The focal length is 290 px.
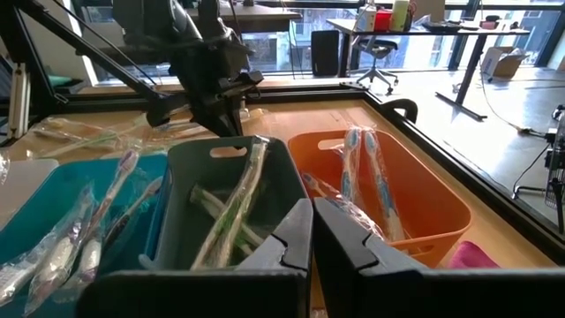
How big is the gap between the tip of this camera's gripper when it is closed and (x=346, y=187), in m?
0.24

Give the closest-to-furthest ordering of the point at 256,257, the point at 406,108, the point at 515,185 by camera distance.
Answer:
the point at 256,257, the point at 406,108, the point at 515,185

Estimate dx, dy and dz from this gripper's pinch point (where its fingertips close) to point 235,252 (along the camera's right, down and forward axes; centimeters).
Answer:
(-6.3, 7.5, 17.3)

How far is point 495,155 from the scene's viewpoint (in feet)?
7.30

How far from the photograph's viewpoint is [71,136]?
519 mm

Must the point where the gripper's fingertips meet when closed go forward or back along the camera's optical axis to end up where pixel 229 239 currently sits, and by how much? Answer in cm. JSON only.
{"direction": "forward", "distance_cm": 17.0}

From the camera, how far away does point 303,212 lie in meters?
0.09

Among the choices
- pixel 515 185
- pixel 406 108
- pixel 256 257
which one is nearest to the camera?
pixel 256 257

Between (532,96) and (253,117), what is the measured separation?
4.08 meters

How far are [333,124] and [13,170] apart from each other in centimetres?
51.6

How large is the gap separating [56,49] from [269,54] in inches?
90.64

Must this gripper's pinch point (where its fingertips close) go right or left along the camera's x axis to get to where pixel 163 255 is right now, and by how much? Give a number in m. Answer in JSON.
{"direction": "left", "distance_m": 0.123}

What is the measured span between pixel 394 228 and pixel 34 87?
0.72 metres

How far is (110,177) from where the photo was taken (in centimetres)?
35.4

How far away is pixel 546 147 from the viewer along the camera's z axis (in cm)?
233.5

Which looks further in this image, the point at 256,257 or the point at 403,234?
the point at 403,234

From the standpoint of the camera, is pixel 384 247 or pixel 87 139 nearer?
pixel 384 247

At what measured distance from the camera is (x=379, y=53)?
11.000ft

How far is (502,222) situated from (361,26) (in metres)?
2.30

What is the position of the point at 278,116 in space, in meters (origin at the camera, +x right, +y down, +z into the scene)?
(-0.021, -0.095, 0.649)

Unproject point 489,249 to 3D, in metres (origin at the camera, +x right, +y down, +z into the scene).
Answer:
(0.233, 0.106, 0.325)

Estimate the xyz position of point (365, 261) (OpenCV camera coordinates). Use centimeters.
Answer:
(1.7, 2.2, 6.1)

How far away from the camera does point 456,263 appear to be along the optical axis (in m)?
0.29

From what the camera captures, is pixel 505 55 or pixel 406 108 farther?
pixel 505 55

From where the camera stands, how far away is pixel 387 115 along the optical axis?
0.65 metres

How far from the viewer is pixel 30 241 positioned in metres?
0.28

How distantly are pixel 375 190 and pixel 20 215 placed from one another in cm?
37.2
